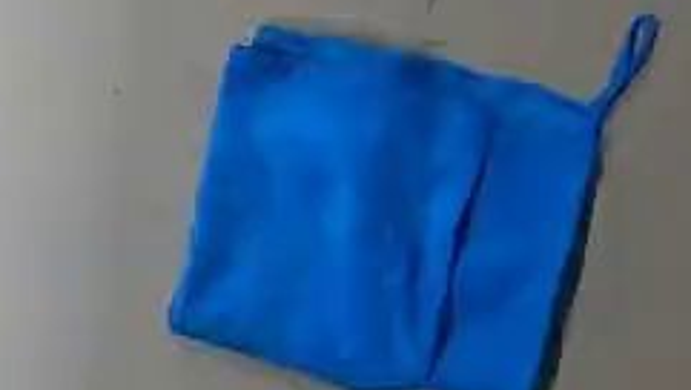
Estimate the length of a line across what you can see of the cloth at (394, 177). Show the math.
True span: about 17.1 cm
Edges: (209, 135), (586, 222)
Apparent span = sqrt((586 - 209)^2 + (222 - 135)^2) = 387 px
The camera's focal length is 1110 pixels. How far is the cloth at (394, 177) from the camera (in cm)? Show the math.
Depth = focal length * true span / apparent span = 1110 * 17.1 / 387 = 49.0 cm
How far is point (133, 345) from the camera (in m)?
0.52
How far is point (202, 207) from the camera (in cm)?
49.9
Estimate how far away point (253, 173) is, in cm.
49.5
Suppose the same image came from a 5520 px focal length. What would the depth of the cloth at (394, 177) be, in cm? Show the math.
Depth = focal length * true span / apparent span = 5520 * 17.1 / 387 = 243.9 cm
